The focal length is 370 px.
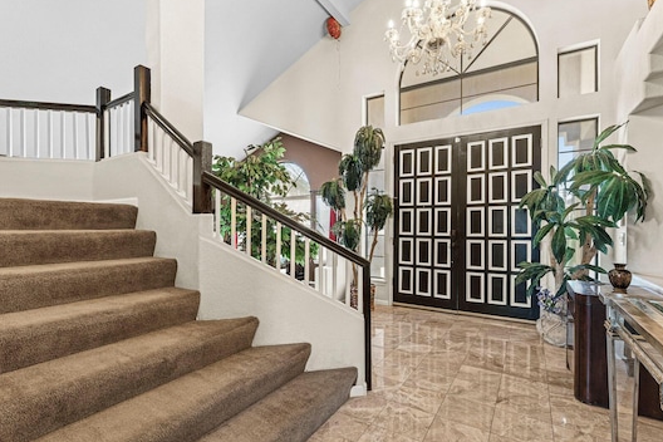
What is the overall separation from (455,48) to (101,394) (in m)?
3.99

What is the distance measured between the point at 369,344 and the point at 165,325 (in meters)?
1.36

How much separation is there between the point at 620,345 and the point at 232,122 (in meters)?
5.90

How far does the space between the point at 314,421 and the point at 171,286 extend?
1.31 m

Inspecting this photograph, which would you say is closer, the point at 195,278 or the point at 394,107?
the point at 195,278

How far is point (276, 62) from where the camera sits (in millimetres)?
5901

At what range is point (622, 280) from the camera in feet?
7.16

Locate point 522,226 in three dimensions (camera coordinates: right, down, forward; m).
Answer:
(2.33, 0.07, 4.56)

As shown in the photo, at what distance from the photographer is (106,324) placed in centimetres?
180

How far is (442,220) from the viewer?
16.6ft

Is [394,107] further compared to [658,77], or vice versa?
[394,107]

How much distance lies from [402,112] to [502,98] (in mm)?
1328

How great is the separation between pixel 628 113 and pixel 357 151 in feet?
8.83

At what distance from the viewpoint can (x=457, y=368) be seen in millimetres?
3029

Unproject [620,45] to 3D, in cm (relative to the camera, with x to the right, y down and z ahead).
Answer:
(308, -186, 406)

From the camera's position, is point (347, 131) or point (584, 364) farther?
point (347, 131)

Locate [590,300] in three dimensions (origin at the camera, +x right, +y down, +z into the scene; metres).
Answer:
(1.73, 0.54, 2.51)

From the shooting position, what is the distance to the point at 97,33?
415cm

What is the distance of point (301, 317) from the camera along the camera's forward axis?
8.23ft

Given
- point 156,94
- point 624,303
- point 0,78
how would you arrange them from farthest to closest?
point 0,78, point 156,94, point 624,303

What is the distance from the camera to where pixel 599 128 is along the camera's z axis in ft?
13.7

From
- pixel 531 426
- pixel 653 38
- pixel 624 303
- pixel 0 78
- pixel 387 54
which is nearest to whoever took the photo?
pixel 624 303

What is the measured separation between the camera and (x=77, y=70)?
4.40 m
